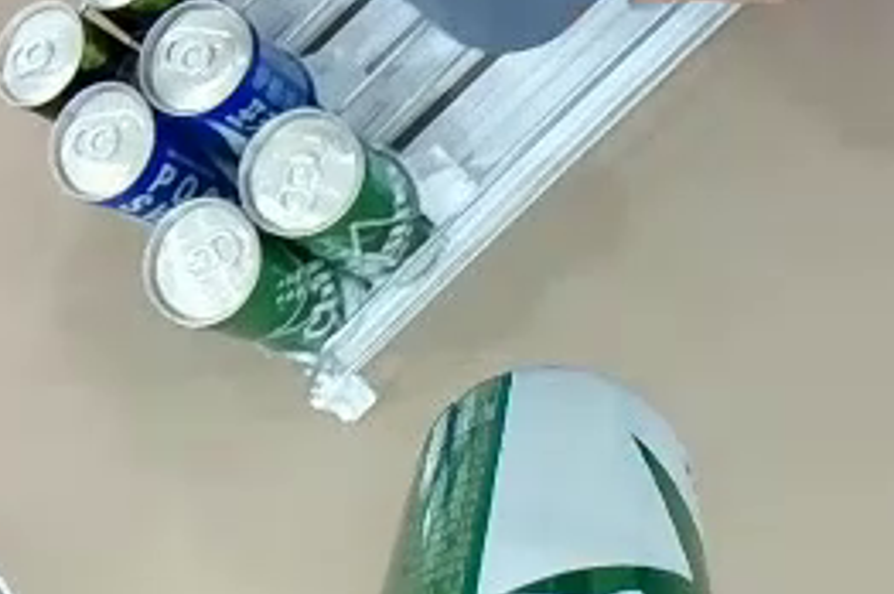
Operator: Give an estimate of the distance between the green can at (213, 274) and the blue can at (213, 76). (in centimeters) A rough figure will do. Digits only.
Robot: 8
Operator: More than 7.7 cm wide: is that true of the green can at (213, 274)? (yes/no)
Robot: No
